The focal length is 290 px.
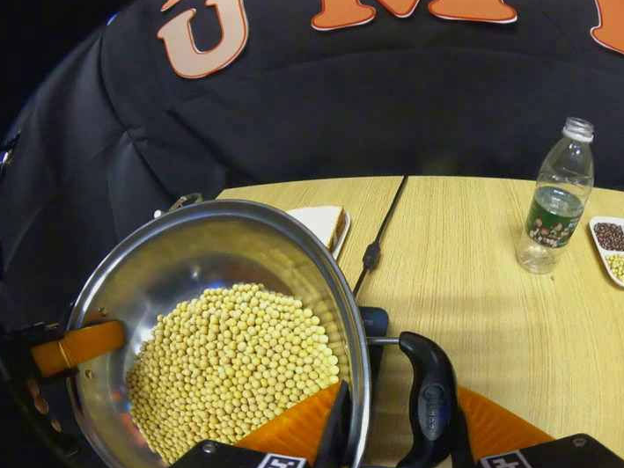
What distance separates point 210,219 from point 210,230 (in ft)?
0.04

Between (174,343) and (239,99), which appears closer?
(174,343)

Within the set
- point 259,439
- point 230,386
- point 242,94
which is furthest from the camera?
point 242,94

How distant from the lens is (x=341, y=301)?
128 mm

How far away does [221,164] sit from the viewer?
687 mm

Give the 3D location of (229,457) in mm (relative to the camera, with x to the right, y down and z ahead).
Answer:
(-32, 73, 61)

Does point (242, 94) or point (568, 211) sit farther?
point (242, 94)

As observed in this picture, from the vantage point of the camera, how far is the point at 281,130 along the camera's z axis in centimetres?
59.3

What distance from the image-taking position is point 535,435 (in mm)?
50

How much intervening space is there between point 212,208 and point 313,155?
0.44m

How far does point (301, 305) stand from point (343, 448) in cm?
13.1

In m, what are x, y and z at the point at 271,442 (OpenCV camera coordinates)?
(-0.020, 0.080, 0.077)

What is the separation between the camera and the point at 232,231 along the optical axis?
0.708 ft

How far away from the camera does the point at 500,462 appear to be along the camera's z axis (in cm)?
4.1

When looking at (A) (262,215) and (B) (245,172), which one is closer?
(A) (262,215)

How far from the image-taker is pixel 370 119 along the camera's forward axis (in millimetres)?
530

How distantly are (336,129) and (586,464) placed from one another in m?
0.62

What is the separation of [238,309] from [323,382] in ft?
0.33

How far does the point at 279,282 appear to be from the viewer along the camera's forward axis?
8.73 inches

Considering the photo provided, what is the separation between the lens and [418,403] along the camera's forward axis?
0.313 ft

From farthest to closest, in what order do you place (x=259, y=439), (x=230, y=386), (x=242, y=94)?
(x=242, y=94) > (x=230, y=386) > (x=259, y=439)

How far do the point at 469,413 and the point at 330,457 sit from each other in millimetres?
59

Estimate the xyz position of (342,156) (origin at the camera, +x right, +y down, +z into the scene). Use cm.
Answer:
(5.7, -18.9, 59.5)
